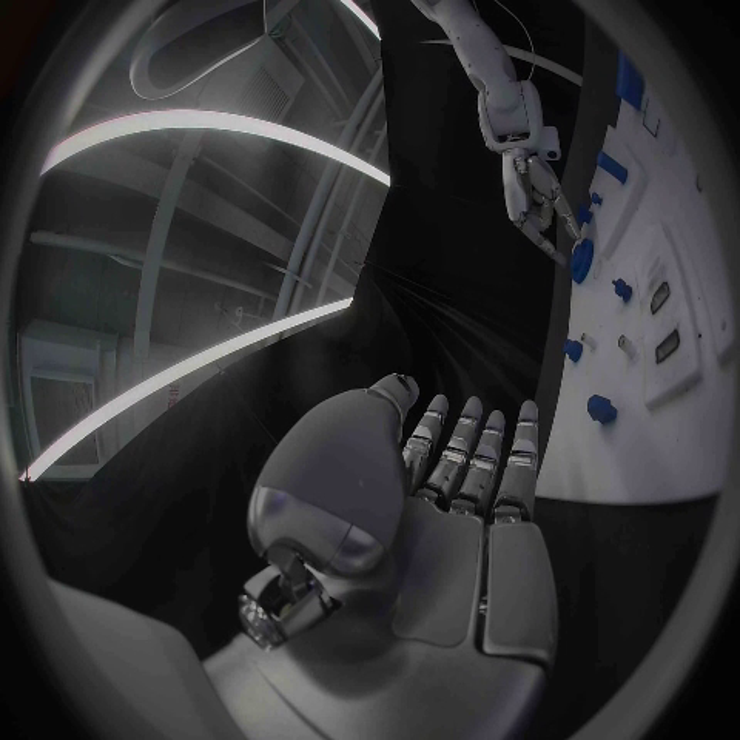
How far does point <483, 279> sit from point <236, 312> in feet? Answer in JSON.
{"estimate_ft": 8.3}
Please tell me the depth of point <215, 302> as seen from the camera. Give it in feet. Answer in JSON.
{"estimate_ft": 6.4}
How far off is point <293, 201> from whoever took this picture in feet? Answer in JSON.
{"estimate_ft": 7.1}
Which is at less depth: point <483, 279> or point <208, 213>? Answer in JSON.
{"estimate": "point <483, 279>"}
what is distance between point <215, 302> and point <477, 255>
Give it in feet. Answer in JSON.
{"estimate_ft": 8.4}
Which of point <477, 255> and point <224, 319> is at the greater distance from the camera? Answer in JSON.
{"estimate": "point <224, 319>"}
Point <224, 319> and point <208, 213>: distance in feet? Answer in JSON.
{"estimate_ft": 3.5}
